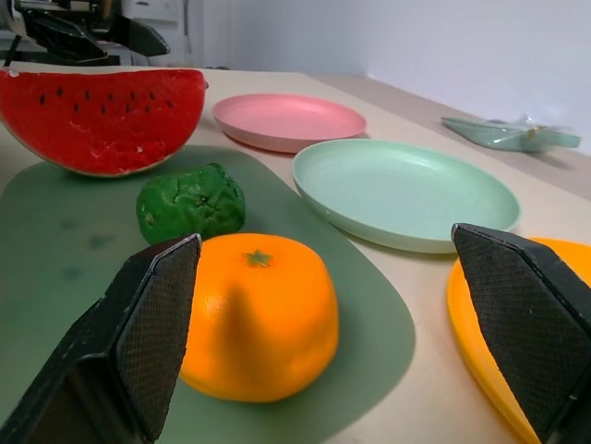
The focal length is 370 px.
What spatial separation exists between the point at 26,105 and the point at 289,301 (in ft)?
0.80

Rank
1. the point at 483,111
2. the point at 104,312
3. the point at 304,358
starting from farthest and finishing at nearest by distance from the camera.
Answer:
the point at 483,111, the point at 304,358, the point at 104,312

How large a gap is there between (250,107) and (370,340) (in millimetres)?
408

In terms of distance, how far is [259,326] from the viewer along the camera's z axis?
0.13 meters

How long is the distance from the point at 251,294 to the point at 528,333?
3.31 inches

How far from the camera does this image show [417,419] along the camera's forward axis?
15.1 cm

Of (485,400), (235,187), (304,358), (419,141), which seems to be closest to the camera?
(304,358)

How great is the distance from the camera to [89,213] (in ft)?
0.84

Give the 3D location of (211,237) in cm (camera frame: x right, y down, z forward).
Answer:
(-4.6, 0.9, 20.9)

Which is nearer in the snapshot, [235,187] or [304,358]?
[304,358]

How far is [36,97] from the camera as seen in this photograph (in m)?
0.25

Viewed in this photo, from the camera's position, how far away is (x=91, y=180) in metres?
0.30

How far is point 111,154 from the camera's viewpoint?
11.25 inches

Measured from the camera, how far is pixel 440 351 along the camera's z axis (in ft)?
0.60

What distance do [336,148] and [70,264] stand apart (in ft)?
0.89

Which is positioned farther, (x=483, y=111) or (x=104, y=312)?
(x=483, y=111)

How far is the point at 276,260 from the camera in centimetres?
14.4

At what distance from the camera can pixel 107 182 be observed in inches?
11.69

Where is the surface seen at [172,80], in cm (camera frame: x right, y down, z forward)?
(-10.0, -11.9, 30.6)

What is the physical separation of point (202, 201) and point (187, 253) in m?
0.12

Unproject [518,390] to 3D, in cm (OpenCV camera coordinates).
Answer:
(4.7, 3.5, 7.4)

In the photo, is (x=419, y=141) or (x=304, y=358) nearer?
(x=304, y=358)

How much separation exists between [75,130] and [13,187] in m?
0.07
